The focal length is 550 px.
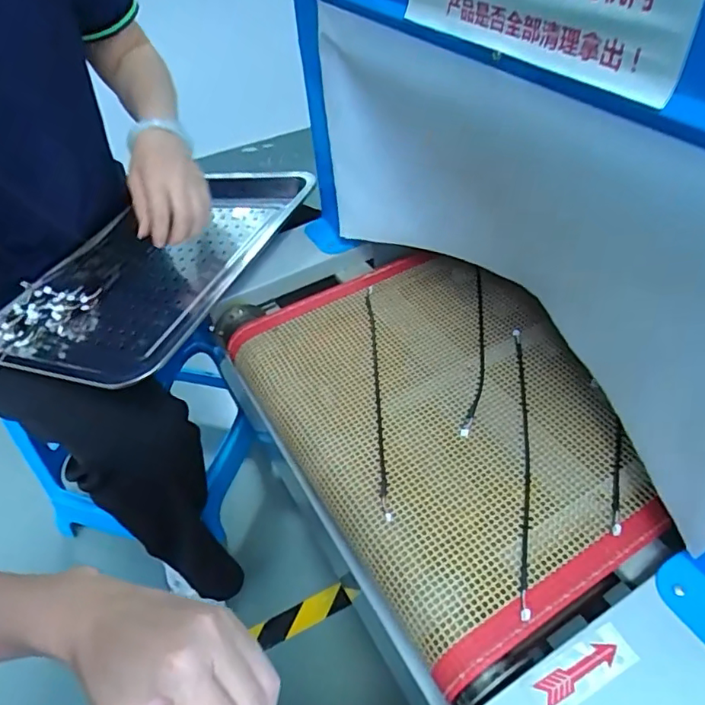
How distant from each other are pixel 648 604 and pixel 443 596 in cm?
13.3

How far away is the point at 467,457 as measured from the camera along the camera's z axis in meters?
0.458

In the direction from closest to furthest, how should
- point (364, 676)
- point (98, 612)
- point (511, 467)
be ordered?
point (98, 612) → point (511, 467) → point (364, 676)

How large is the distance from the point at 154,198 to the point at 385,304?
11.25 inches

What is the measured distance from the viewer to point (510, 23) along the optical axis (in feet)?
1.053

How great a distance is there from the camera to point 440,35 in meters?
0.374

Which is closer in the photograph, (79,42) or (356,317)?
(356,317)

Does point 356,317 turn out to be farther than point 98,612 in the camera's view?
Yes

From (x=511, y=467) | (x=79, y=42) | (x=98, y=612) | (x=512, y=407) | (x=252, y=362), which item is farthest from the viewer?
(x=79, y=42)

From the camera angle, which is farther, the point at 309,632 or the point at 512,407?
the point at 309,632

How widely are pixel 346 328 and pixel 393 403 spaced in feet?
0.372

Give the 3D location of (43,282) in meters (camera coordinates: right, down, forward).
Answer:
(-0.382, -0.087, 0.674)

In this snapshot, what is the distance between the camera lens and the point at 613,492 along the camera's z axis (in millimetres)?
430

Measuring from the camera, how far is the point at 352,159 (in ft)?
1.895

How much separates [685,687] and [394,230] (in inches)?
17.75

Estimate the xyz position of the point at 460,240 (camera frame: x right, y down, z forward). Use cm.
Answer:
(10.8, -11.2, 54.6)

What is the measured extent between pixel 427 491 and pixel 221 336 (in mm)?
307

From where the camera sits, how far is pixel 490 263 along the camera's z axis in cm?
54.2

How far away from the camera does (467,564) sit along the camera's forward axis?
1.304 feet

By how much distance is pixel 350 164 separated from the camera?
0.585 m

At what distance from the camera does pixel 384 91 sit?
1.602ft

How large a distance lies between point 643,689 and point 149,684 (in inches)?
11.16

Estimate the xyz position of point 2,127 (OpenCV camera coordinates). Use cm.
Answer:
(-41.7, -26.8, 65.0)
